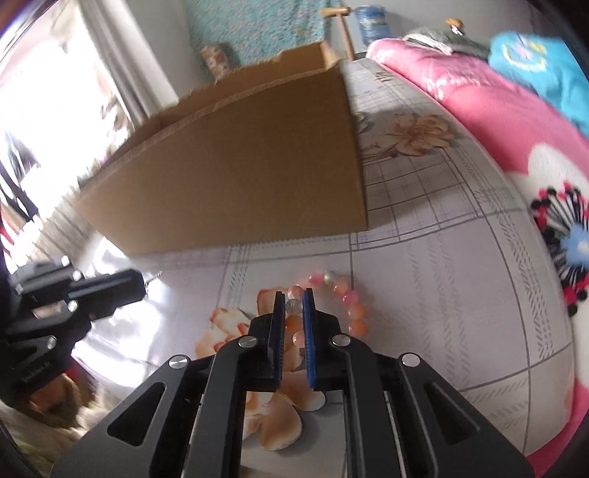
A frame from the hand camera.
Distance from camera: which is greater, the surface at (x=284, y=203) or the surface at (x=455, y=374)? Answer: The surface at (x=284, y=203).
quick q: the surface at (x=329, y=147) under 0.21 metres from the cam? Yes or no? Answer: Yes.
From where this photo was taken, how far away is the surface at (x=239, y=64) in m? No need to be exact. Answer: Roughly 1.54 metres.
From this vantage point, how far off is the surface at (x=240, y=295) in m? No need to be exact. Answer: Roughly 0.15 metres.
